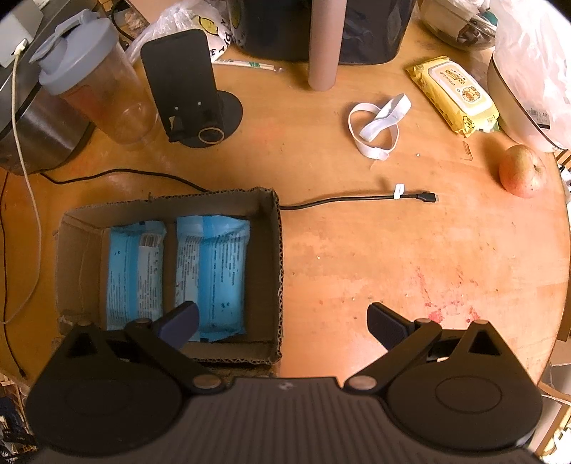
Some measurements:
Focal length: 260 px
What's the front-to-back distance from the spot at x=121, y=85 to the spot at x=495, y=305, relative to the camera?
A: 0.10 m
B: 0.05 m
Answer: B
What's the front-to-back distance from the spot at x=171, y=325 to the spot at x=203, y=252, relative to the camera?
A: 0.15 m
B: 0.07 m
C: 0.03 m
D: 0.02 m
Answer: A
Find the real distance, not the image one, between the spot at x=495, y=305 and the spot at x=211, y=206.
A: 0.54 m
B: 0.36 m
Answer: B
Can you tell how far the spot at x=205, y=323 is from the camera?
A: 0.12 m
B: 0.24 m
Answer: B
